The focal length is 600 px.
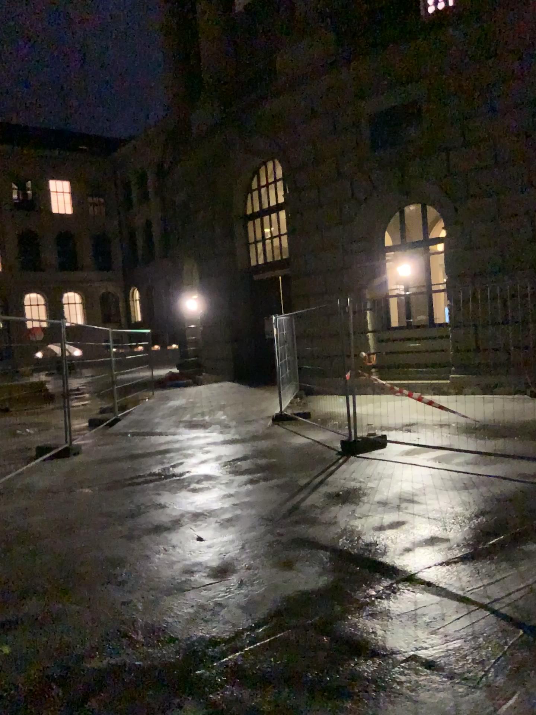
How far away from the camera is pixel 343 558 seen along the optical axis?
3.99m

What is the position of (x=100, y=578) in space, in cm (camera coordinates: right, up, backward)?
(-108, -148, -387)

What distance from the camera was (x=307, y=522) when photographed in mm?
4781

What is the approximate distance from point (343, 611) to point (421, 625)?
0.42 meters

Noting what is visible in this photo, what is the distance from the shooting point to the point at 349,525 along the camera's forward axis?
4656 mm

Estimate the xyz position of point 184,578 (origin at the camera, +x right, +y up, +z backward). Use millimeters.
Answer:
(-525, -1453, -3789)

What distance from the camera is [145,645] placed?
2982mm

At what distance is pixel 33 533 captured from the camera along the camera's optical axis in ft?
16.0

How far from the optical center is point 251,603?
3385 millimetres

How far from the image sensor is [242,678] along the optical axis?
2.67 metres

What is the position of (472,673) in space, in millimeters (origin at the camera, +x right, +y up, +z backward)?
(894, -1410, -2598)

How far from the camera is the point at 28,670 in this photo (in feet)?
9.20

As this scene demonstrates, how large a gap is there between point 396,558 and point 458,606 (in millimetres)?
729

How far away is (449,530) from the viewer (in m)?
4.39
